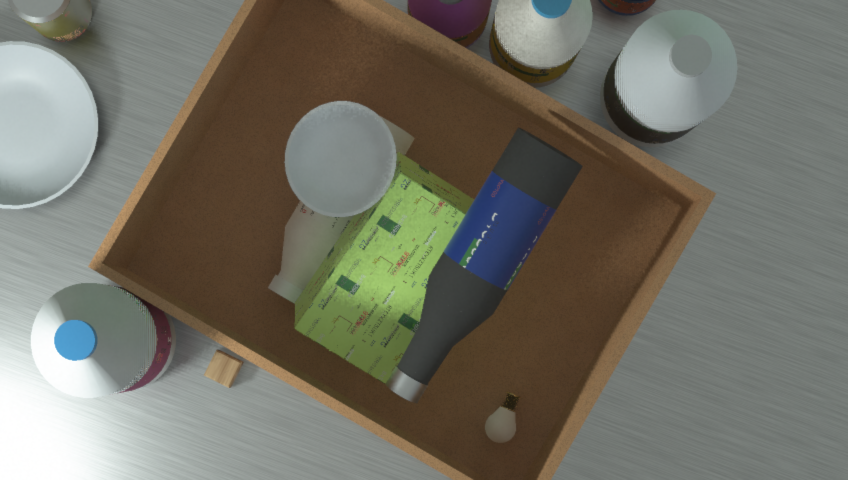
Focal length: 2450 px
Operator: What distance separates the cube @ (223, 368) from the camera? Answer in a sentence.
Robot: Its depth is about 2.08m.
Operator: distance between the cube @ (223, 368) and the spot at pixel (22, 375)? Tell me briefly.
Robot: About 0.18m.
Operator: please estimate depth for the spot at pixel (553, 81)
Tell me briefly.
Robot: Approximately 2.10m.
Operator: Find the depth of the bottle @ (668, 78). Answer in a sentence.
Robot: The camera is 1.83m from the bottle @ (668, 78).
